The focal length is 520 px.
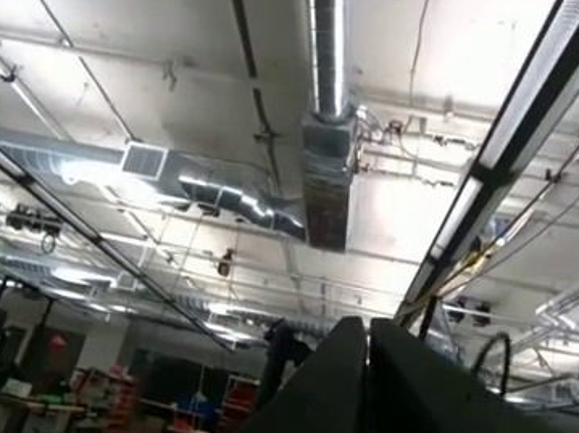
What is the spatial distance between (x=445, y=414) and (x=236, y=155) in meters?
3.42

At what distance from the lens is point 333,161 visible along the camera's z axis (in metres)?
2.88

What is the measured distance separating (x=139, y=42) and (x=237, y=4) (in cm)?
63.0

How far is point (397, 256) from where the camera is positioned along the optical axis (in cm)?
412.2

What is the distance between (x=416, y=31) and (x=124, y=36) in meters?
1.44

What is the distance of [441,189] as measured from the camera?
125.74 inches

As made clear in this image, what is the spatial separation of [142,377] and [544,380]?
11.497 feet

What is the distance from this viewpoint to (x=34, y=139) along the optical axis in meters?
3.49

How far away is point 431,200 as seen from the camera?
332.8 cm

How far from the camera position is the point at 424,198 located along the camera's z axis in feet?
10.91

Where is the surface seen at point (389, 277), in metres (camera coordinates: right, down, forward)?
(0.880, 0.538, 4.506)

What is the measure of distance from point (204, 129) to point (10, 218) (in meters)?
2.46

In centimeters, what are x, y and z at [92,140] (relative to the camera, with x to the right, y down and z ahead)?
(-133.2, -51.1, 367.6)

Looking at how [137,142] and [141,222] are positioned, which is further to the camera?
[141,222]

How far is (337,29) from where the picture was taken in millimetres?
2094

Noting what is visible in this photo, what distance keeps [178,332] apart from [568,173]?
3.49 meters

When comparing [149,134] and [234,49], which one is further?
[149,134]

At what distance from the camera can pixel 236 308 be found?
4.94 m

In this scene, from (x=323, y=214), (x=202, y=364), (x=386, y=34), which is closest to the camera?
(x=386, y=34)

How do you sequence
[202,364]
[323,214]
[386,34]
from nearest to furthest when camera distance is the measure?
[386,34], [323,214], [202,364]

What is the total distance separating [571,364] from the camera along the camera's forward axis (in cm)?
440.1

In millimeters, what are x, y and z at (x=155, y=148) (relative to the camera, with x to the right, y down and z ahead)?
(-849, -429, 3436)

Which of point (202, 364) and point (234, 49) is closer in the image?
point (234, 49)
